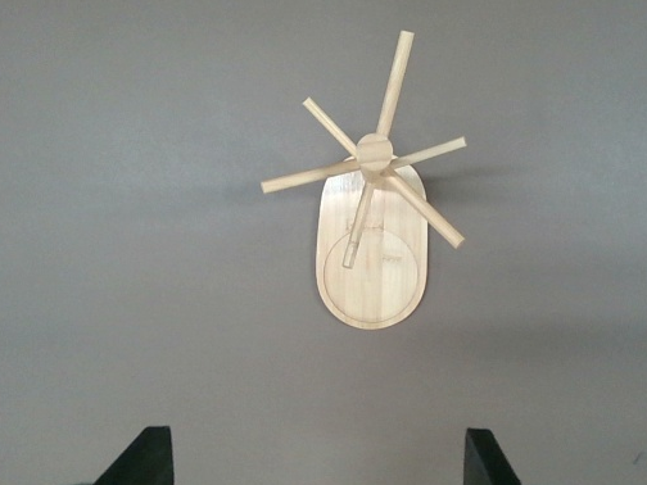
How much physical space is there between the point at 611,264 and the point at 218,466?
1.877 feet

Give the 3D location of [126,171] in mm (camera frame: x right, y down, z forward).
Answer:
(-247, -89, 643)

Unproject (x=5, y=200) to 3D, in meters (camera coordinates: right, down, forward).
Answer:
(-0.407, -0.053, 0.660)

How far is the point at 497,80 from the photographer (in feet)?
1.95

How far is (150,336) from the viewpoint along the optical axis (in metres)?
0.66

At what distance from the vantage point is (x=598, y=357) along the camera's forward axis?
1.978 feet

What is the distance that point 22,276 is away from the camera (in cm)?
66.5

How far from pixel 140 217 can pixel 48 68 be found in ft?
0.70

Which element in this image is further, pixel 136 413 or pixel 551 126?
pixel 136 413

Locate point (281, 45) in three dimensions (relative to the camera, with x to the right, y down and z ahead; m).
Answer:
(-0.049, -0.237, 0.615)

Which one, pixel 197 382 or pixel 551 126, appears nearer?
pixel 551 126

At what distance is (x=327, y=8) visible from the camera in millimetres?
607

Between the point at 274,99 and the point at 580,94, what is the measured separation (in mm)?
368

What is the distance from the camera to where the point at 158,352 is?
2.152ft

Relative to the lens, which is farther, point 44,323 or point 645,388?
point 44,323

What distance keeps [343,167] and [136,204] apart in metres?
0.37

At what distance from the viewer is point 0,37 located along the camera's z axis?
646mm

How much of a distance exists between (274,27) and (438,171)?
263 millimetres

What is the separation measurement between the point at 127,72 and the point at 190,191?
0.16 meters

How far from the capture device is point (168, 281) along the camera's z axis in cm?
64.8

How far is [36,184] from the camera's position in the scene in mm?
655
